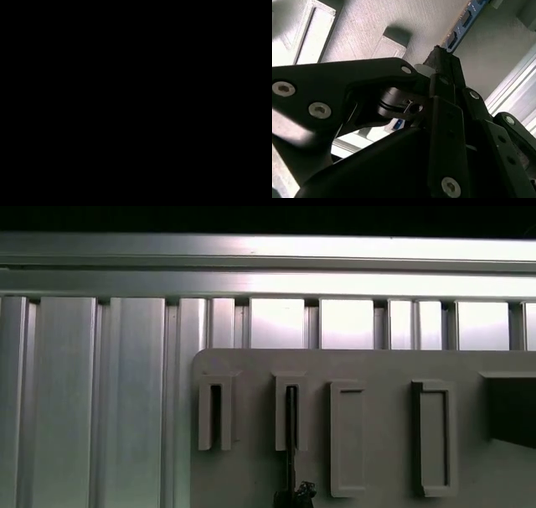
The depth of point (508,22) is 15.3 centimetres.
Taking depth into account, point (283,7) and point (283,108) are 11.8 centimetres apart.
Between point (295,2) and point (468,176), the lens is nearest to point (468,176).
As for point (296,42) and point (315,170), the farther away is point (296,42).
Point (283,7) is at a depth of 16.4 centimetres.
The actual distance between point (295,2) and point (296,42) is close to 2.5 centimetres.
